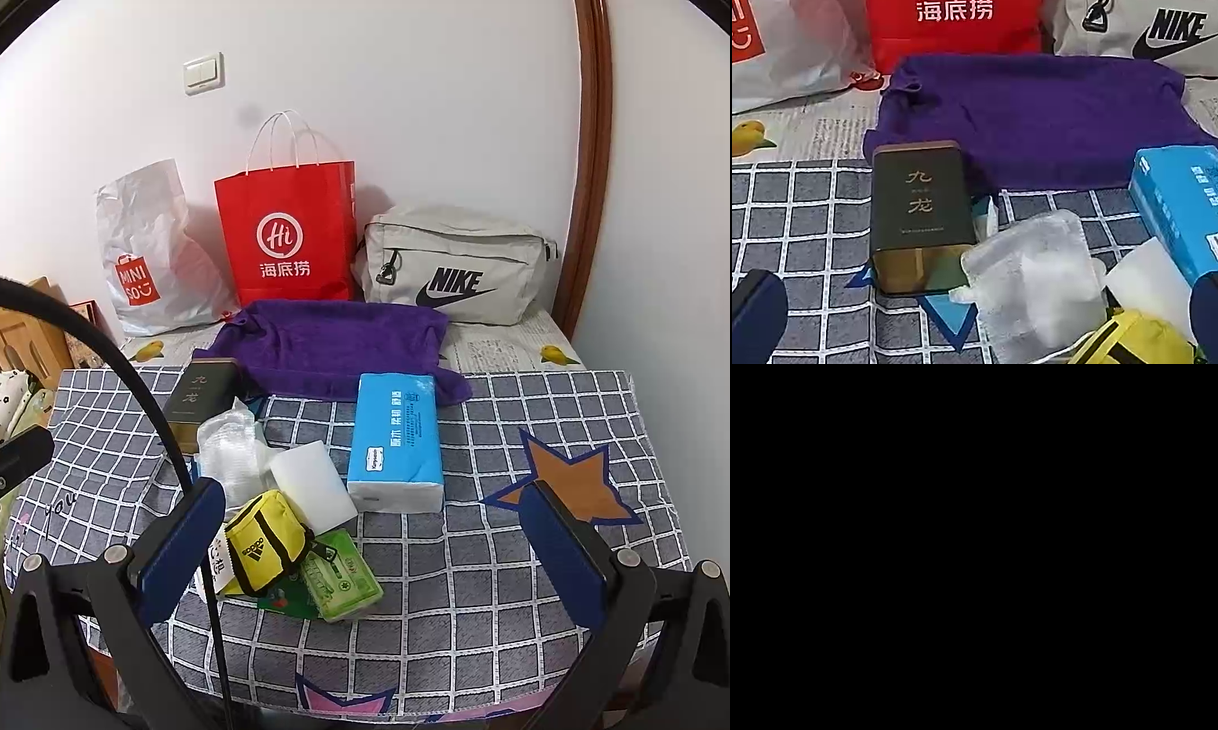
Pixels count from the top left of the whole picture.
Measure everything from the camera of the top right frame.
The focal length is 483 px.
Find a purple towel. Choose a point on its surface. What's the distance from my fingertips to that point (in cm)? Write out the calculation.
Where the fingertips would meet: at (988, 262), depth ~ 13.1 cm
Purple towel: at (1038, 111), depth ~ 56.9 cm
Forward = object depth - fingertip depth = 56.9 - 13.1 = 43.8 cm
Right of the fingertips ~ 5.8 cm
Down from the fingertips ~ -6.6 cm
Straight-line distance = sqrt(forward**2 + right**2 + down**2) = sqrt(43.8**2 + 5.8**2 + (-6.6)**2) = 44.7 cm
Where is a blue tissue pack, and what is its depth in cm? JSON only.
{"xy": [1206, 212], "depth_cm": 36.2}
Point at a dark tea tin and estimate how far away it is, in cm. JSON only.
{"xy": [920, 212], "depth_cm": 35.7}
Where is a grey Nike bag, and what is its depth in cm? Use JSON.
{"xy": [1163, 9], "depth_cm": 60.4}
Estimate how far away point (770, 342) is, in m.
0.09
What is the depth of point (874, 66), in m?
0.65
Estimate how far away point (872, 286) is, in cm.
36.1
